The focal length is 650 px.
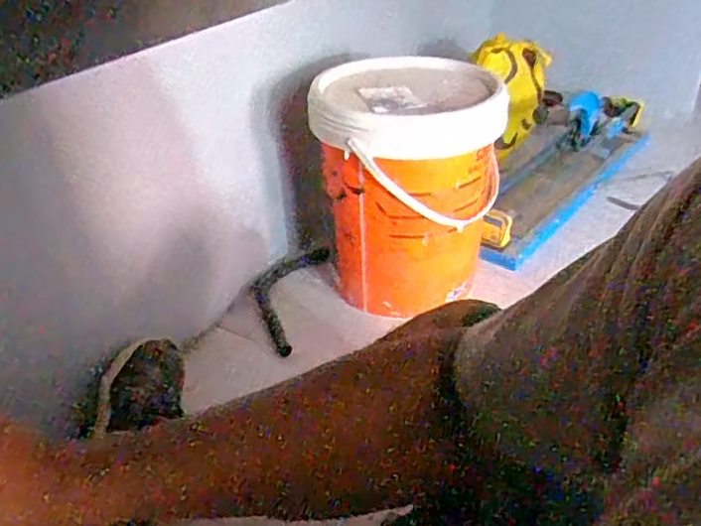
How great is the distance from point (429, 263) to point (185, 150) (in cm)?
43.3

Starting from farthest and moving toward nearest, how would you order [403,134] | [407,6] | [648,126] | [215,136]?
[648,126] > [407,6] > [215,136] > [403,134]

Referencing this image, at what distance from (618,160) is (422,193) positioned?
0.87 meters

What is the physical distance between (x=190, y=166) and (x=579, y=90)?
1081mm

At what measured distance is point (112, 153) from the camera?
1021 millimetres

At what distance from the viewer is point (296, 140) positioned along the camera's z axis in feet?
3.33

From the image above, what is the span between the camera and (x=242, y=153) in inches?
40.92

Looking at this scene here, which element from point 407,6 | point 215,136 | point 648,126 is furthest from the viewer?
point 648,126

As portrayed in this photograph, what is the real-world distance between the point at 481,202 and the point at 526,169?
590 mm

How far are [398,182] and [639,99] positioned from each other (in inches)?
43.38

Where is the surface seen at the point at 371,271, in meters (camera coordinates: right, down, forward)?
(0.035, 0.014, 1.047)

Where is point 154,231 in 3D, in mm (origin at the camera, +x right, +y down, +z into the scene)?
(-334, -53, 1103)

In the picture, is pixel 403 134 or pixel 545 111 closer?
pixel 403 134

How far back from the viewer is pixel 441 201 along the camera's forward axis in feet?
3.26

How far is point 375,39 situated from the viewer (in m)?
1.49

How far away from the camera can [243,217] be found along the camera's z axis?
1.11 metres

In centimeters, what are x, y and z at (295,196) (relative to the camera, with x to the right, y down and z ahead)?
(-9.3, -11.3, 108.6)

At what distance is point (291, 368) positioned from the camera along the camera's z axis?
1001 millimetres

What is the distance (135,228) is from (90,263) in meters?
0.10

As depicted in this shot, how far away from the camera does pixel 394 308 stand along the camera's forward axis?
1093 mm

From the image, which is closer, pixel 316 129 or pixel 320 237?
pixel 316 129

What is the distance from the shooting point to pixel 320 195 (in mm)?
1066

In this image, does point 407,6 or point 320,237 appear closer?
point 320,237
